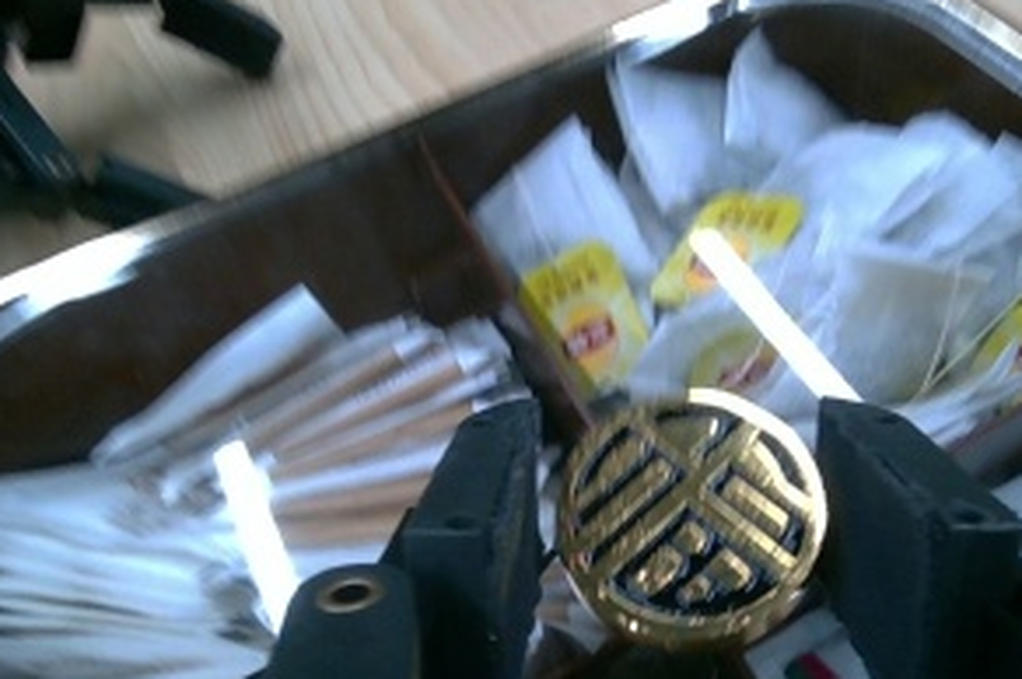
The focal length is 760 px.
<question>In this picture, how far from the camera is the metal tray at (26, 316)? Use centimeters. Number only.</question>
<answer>16.0</answer>
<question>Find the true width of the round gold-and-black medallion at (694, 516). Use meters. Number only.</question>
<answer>0.031</answer>
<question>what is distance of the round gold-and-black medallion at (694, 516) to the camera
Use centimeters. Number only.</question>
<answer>8.9</answer>
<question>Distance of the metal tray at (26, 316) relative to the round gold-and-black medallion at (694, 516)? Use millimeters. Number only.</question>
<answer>154</answer>
